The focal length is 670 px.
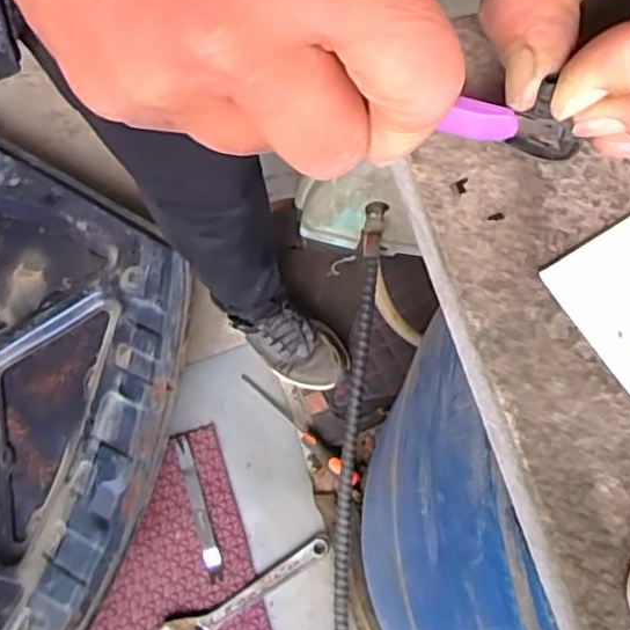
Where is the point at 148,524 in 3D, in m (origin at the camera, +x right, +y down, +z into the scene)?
(-0.262, 0.329, 1.063)

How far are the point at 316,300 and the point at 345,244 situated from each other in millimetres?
135

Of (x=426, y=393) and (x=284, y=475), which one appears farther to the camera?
(x=284, y=475)

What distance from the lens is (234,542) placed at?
105.2cm

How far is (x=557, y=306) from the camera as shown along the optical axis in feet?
0.62

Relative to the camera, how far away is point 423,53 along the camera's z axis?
0.16m

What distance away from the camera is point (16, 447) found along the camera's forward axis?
1.11m

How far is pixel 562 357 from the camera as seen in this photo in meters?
0.18

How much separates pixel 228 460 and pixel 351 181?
19.47 inches

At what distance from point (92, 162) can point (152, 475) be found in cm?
66.3

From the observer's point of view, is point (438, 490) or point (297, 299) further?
point (297, 299)

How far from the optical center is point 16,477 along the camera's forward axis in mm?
1084

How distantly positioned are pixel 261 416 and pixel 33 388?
38.7 cm

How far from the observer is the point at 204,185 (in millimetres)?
706

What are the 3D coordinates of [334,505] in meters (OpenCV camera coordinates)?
(0.030, 0.300, 1.056)

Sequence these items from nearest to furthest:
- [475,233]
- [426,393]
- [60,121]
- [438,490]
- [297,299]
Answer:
[475,233]
[438,490]
[426,393]
[297,299]
[60,121]

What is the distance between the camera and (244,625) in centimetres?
100.6

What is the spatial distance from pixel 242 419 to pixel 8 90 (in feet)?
2.89

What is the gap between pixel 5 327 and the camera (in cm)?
119.4

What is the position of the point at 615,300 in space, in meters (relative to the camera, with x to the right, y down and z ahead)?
(0.085, -0.004, 0.187)

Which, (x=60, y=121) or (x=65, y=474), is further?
(x=60, y=121)

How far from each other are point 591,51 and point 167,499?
1.03m

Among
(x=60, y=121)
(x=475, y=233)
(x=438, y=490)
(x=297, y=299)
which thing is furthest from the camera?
(x=60, y=121)
